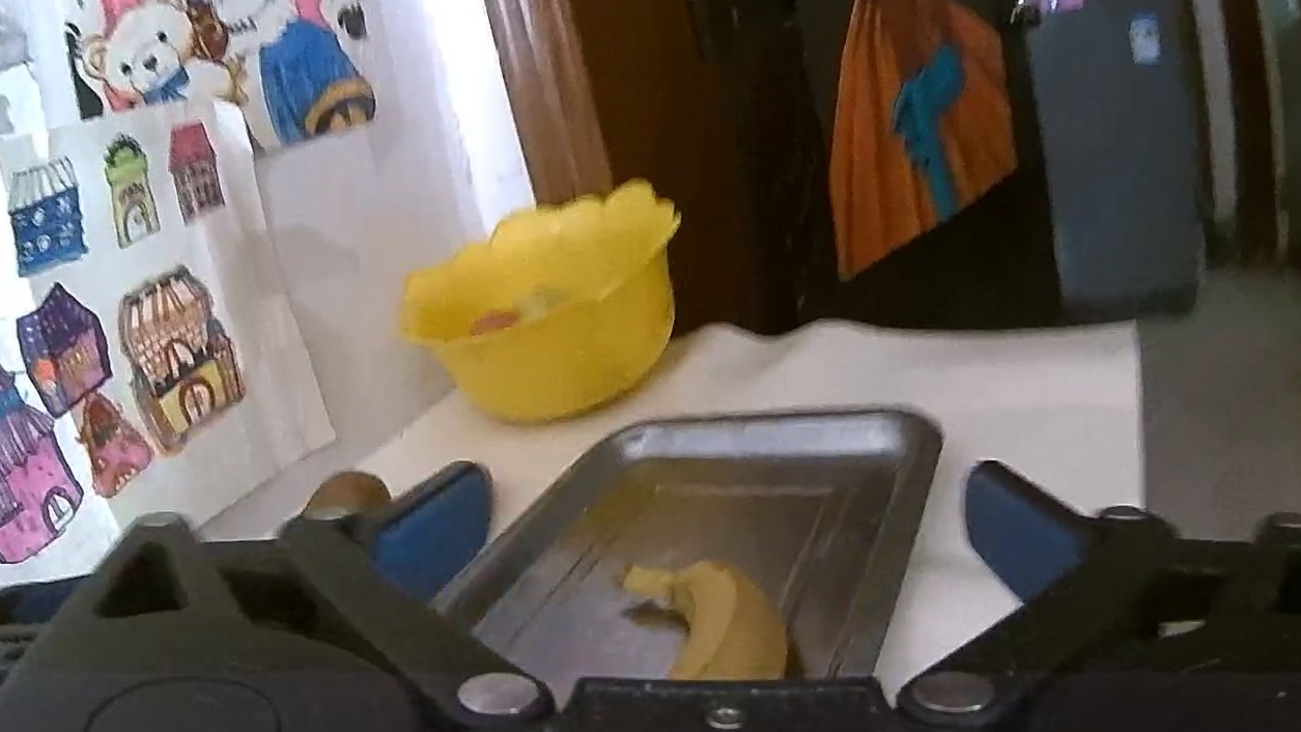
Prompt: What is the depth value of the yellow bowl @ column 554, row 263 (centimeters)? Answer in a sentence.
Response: Measured from the camera, the yellow bowl @ column 554, row 263 is 61.5 centimeters away.

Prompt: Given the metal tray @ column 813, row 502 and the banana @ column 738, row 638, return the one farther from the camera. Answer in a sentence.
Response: Comparing the banana @ column 738, row 638 and the metal tray @ column 813, row 502, the more distant object is the metal tray.

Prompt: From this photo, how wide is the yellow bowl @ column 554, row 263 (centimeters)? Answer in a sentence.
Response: The true width of the yellow bowl @ column 554, row 263 is 16.6 centimeters.

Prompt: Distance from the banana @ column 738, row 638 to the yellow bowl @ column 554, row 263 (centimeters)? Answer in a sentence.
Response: The segment joining the yellow bowl @ column 554, row 263 and the banana @ column 738, row 638 has a length of 42.0 centimeters.

